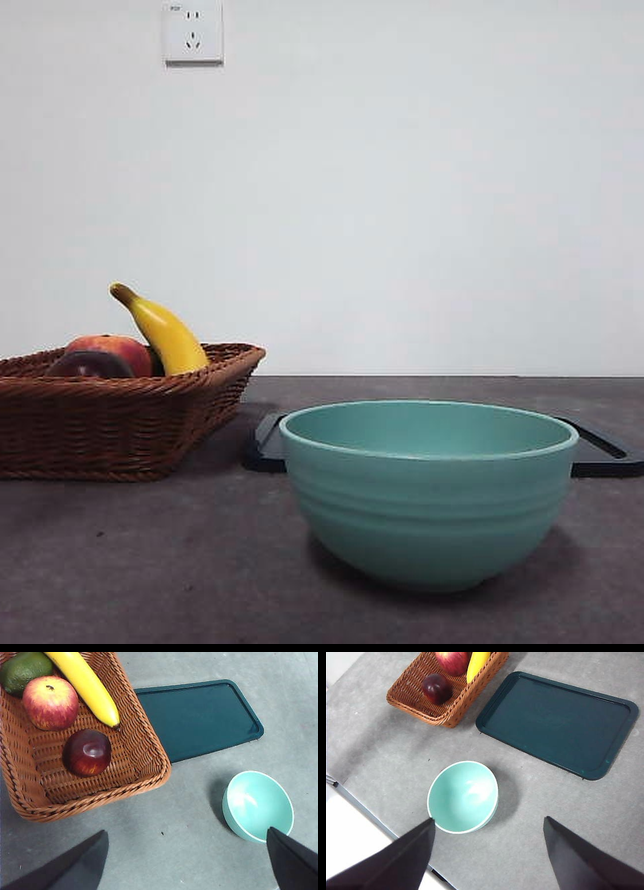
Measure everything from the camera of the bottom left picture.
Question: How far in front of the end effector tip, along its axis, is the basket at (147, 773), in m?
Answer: I'd say 0.260 m.

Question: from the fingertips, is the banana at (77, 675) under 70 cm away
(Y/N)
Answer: Y

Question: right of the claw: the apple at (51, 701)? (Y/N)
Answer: N

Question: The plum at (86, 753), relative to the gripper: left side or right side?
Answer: My answer: left.

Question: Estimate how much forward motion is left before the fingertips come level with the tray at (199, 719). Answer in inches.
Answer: Around 16.7 in to go.

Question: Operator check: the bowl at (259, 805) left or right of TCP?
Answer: I'm going with right.

